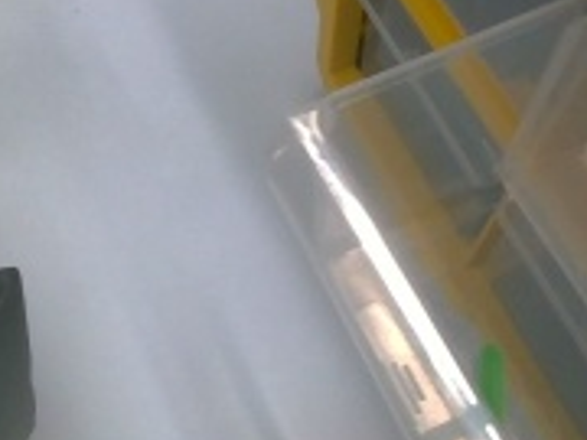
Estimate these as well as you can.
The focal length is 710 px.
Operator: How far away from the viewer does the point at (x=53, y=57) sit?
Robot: Roughly 39.6 centimeters.
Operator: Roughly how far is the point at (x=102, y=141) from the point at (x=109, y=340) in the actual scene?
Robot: That's roughly 10.9 centimeters.
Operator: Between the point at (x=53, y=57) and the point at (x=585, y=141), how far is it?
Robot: It comes to 30.6 centimeters.
